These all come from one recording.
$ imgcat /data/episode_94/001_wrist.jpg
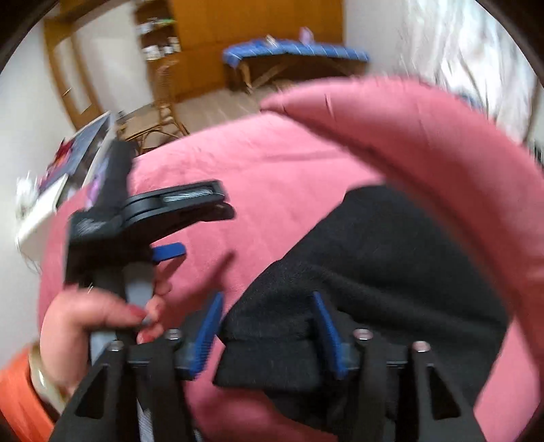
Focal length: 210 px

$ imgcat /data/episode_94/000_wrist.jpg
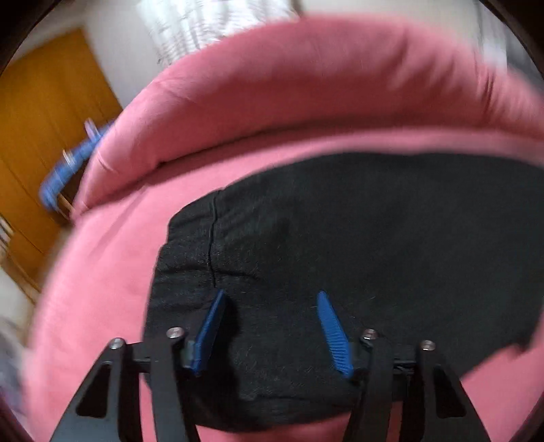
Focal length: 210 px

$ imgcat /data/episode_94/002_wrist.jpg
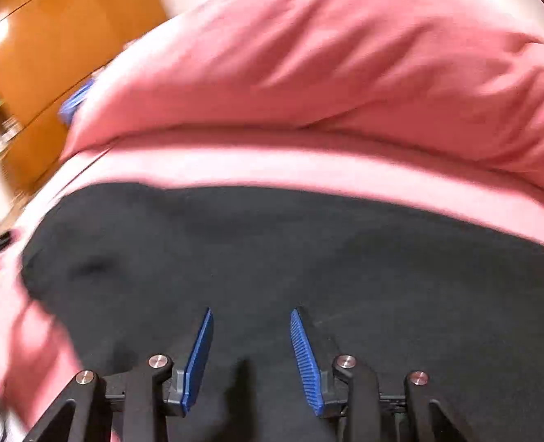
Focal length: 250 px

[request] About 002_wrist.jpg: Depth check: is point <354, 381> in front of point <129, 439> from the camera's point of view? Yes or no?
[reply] no
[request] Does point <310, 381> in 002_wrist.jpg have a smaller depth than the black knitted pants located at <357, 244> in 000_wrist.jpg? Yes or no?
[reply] yes
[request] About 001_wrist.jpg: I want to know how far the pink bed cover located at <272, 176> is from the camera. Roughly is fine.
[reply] around 0.36m
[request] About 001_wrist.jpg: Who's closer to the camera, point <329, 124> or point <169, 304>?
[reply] point <169, 304>
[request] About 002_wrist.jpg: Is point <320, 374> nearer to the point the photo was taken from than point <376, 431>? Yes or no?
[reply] no
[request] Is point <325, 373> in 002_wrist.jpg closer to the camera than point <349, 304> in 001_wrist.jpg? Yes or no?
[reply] yes
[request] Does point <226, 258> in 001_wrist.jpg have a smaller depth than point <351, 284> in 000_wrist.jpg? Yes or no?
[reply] no
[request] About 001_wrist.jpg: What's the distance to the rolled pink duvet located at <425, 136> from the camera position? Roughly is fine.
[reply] around 0.26m
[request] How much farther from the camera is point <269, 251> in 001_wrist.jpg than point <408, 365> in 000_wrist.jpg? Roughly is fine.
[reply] 0.21m
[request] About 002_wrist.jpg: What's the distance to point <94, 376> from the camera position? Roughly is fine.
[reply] around 0.06m
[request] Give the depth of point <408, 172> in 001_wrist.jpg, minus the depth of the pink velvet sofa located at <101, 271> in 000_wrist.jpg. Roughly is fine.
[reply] 0.10m
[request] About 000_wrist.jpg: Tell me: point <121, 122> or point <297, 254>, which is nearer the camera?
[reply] point <297, 254>
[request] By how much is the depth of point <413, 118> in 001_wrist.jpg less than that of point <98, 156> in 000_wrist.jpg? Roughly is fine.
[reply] 0.07m
